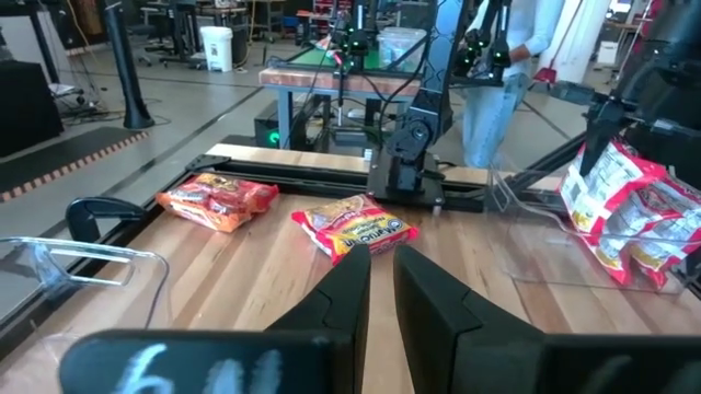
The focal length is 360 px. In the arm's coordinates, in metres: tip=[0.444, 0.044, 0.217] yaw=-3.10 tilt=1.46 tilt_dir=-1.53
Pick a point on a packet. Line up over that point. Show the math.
Packet: at (217, 200)
Going straight down, the gripper lands: below the image
Error right in the image: about -0.196 m
Error up in the image: about 0.357 m
Image right, in the arm's axes = (cos(yaw), sin(yaw)) = (cos(-3.10), sin(-3.10)) = (-0.999, -0.042)
Image up, in the arm's axes = (-sin(yaw), cos(yaw)) = (0.042, -0.999)
Move = error right * image right + error up * image up = -0.196 * (-0.999, -0.042) + 0.357 * (0.042, -0.999) = (0.211, -0.348) m
Target = tip + move = (0.444, 0.044) + (0.211, -0.348) = (0.655, -0.304) m
Distance to move = sqrt(0.211^2 + (-0.348)^2) = 0.407 m
Already lined up (within 0.02 m)? 0.407 >= 0.02, so no
